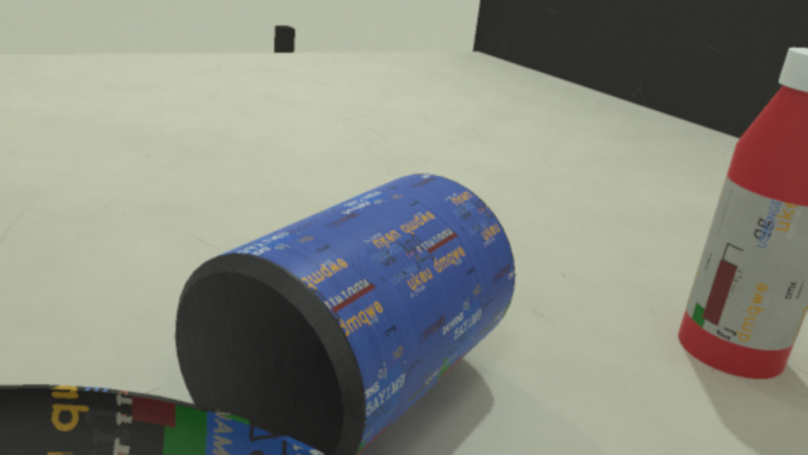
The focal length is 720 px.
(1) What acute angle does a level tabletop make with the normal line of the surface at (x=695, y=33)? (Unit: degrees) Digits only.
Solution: 0
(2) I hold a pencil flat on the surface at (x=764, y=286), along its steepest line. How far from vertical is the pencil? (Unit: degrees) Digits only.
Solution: 0
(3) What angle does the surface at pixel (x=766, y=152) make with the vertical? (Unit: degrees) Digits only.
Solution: 21
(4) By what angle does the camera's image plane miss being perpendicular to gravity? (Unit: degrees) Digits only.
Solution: 67
